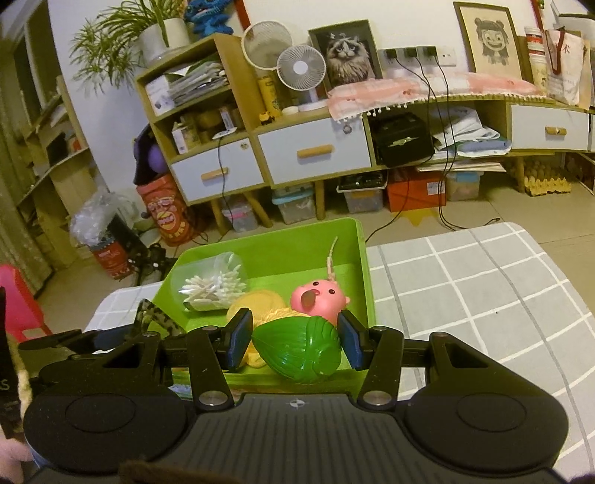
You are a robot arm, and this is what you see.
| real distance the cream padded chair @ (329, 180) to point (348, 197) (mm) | not visible |
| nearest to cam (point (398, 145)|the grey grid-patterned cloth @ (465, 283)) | grey grid-patterned cloth @ (465, 283) |
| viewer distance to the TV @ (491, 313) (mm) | not visible |
